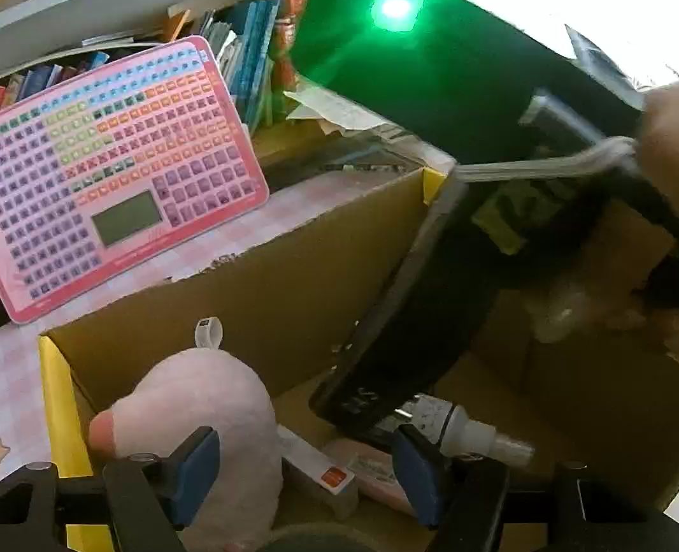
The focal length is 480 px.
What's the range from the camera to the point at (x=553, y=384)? Its depth is about 253 millimeters.
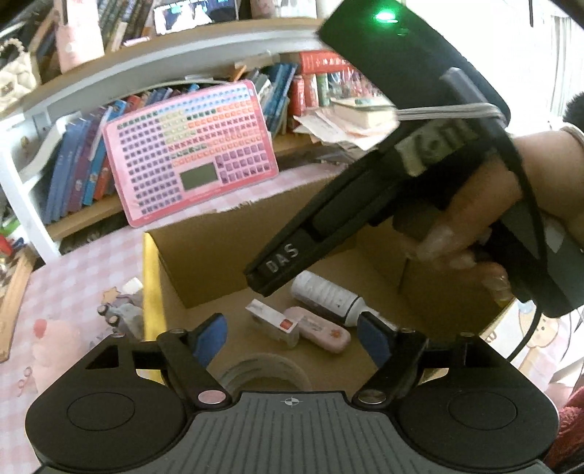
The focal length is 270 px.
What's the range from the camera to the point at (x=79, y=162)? Its depth is about 422 millimeters.
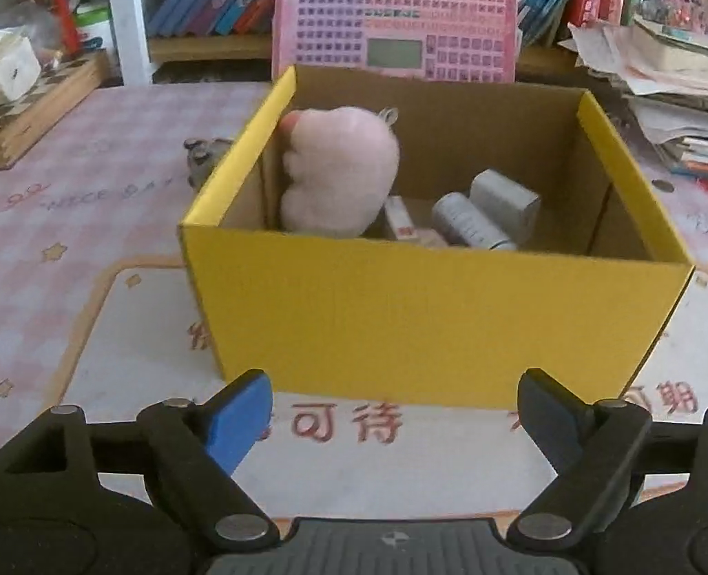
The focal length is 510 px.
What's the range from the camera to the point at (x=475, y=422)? Its depth is about 287 millimeters.
